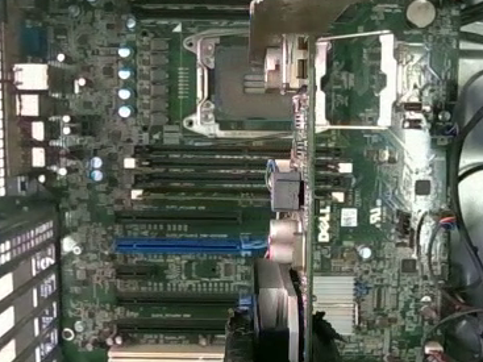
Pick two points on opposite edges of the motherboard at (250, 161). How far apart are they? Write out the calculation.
Real size ≈ 29.4 cm
Edge pixels: (31, 174), (445, 150)
Size in pixels = sqrt((445 - 31)^2 + (174 - 150)^2) = 415 px
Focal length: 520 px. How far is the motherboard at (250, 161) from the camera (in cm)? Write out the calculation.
Distance from the camera = focal length * real size / size in pixels = 520 * 29.4 / 415 = 36.8 cm
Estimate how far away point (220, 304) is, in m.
0.380
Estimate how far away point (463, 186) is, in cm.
38.4
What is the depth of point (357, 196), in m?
0.373
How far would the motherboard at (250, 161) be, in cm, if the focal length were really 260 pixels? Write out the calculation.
Distance from the camera = focal length * real size / size in pixels = 260 * 29.4 / 415 = 18.4 cm
